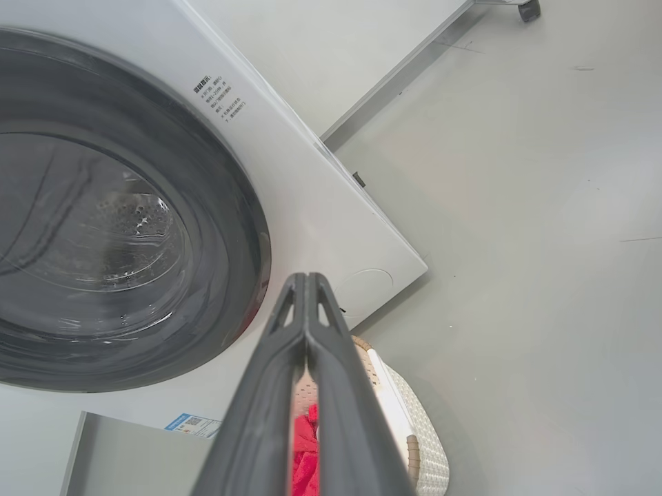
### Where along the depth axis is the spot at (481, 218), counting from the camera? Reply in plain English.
The spot at (481, 218) is at a depth of 62.1 centimetres.

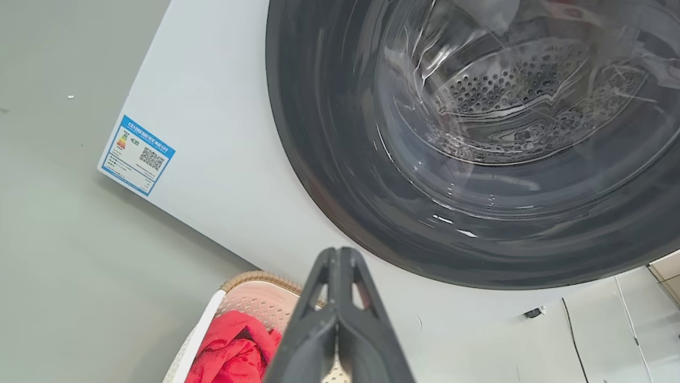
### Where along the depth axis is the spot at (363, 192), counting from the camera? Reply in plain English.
The spot at (363, 192) is at a depth of 43.7 centimetres.

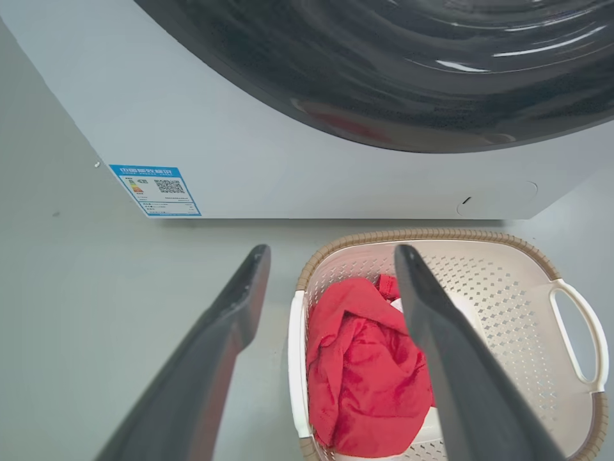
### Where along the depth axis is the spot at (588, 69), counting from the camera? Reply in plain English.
The spot at (588, 69) is at a depth of 21.6 centimetres.

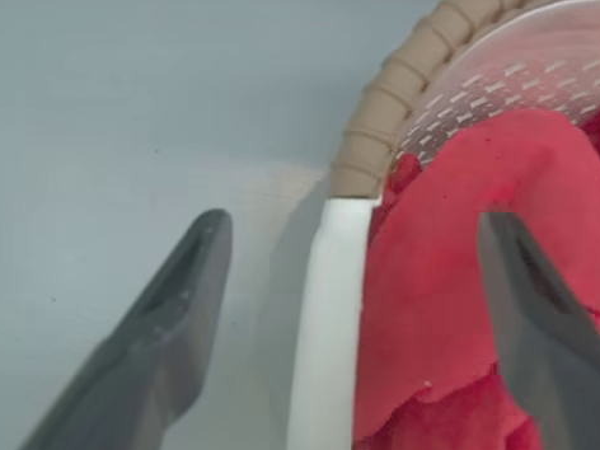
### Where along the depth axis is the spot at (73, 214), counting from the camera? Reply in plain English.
The spot at (73, 214) is at a depth of 26.2 centimetres.

